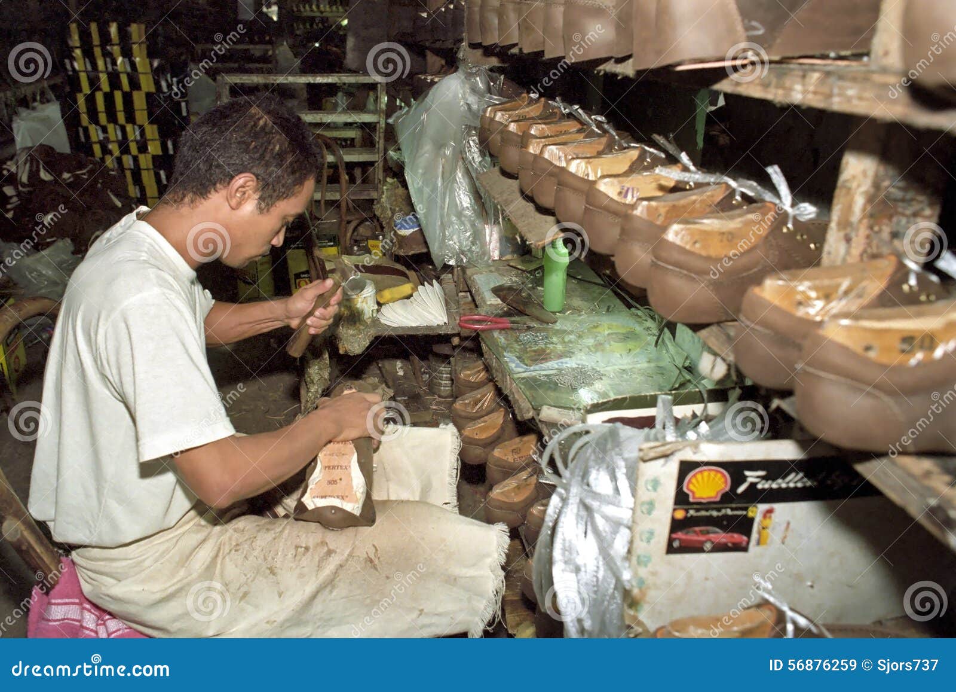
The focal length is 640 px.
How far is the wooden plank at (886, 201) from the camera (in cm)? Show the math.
Edges: (875, 120), (850, 262)
Actual span ≈ 24.8 cm
Span in pixels = sqrt((875 - 850)^2 + (262 - 120)^2) = 144 px
Depth = focal length * actual span / span in pixels = 640 * 24.8 / 144 = 110.2 cm
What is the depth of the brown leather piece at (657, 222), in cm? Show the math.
Edges: (617, 274), (726, 183)
Actual span ≈ 31.3 cm
Span in pixels = sqrt((726 - 617)^2 + (274 - 183)^2) = 142 px
Depth = focal length * actual span / span in pixels = 640 * 31.3 / 142 = 141.1 cm
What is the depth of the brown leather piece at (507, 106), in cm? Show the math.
Edges: (525, 92), (480, 142)
Actual span ≈ 32.5 cm
Span in pixels = sqrt((525 - 480)^2 + (142 - 92)^2) = 67 px
Depth = focal length * actual span / span in pixels = 640 * 32.5 / 67 = 310.4 cm
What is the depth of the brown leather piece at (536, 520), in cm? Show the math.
Edges: (546, 498), (528, 548)
Actual span ≈ 21.8 cm
Span in pixels = sqrt((546 - 528)^2 + (548 - 498)^2) = 53 px
Depth = focal length * actual span / span in pixels = 640 * 21.8 / 53 = 263.2 cm
